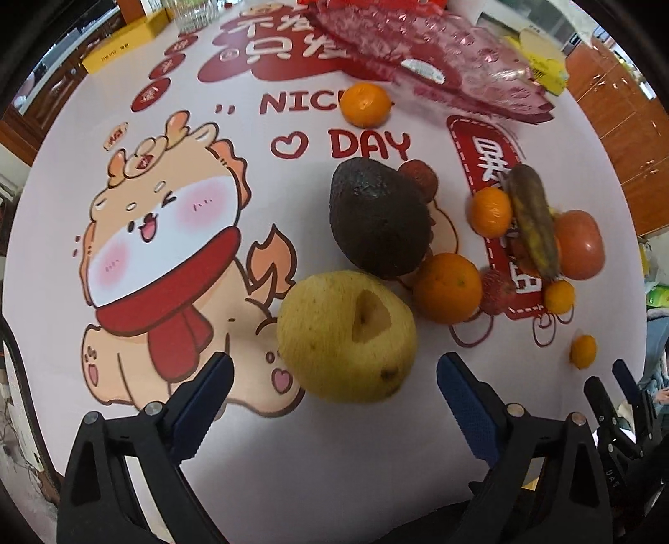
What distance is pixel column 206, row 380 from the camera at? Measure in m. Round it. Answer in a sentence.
Seen from the camera, pixel column 206, row 380 lies at a depth of 0.08 meters.
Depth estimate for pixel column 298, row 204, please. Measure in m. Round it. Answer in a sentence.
Pixel column 298, row 204 is at a depth of 0.17 meters.
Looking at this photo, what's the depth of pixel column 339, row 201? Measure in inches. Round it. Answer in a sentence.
Relative to the camera, pixel column 339, row 201 sits at a depth of 5 inches.
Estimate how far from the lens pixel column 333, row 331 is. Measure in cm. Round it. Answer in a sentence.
The estimated depth of pixel column 333, row 331 from the camera is 10 centimeters.
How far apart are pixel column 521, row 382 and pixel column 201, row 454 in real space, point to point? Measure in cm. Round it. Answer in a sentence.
In the real scene, pixel column 521, row 382 and pixel column 201, row 454 are separated by 26 centimeters, point to point.
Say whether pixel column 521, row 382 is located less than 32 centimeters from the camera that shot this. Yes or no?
Yes
